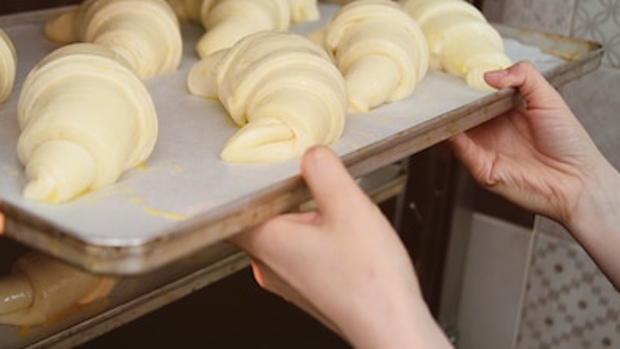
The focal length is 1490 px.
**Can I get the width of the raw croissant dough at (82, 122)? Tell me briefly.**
The raw croissant dough at (82, 122) is approximately 10.1cm in width.

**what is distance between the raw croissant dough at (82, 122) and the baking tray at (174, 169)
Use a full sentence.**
Measured in 3D, the distance from the raw croissant dough at (82, 122) to the baking tray at (174, 169) is 8.8cm.

